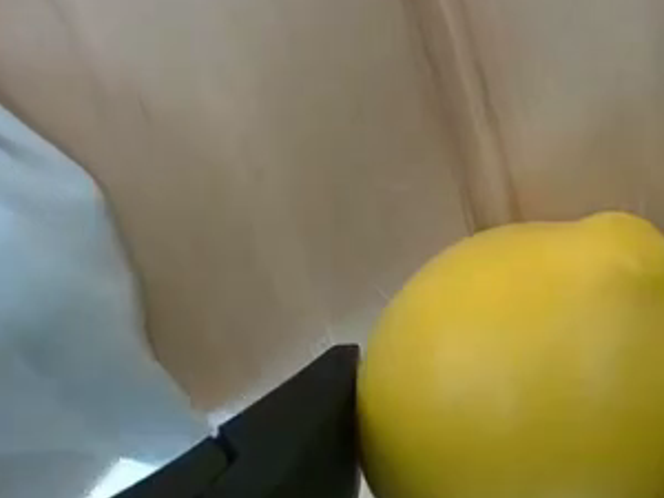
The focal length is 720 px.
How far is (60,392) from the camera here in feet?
0.451

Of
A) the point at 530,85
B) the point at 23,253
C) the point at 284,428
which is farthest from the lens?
the point at 23,253

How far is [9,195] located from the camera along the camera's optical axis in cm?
13.0

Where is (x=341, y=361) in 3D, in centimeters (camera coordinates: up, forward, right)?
(-1.6, 10.0, 0.2)

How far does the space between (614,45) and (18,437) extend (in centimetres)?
12.3

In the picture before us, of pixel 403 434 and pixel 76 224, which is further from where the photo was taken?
pixel 76 224

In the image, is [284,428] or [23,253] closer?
[284,428]

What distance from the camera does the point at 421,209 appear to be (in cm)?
11.6

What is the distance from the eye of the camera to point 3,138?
0.424ft

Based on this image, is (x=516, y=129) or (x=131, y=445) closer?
(x=516, y=129)

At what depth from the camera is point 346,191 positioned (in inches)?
4.67

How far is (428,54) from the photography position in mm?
106

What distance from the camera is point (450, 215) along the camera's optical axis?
116 millimetres

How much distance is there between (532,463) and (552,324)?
0.017 meters

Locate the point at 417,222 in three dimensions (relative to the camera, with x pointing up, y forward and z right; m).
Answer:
(0.004, 0.117, 0.014)

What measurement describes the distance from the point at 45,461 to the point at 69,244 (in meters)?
0.042

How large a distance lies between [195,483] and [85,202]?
0.251 ft

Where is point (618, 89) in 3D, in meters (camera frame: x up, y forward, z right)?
(0.023, 0.099, 0.041)

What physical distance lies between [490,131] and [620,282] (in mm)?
36

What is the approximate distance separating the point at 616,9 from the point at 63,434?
12.0cm

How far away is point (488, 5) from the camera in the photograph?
10.0 cm

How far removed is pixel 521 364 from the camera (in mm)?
83

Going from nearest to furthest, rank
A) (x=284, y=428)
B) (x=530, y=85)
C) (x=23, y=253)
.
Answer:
(x=284, y=428) → (x=530, y=85) → (x=23, y=253)
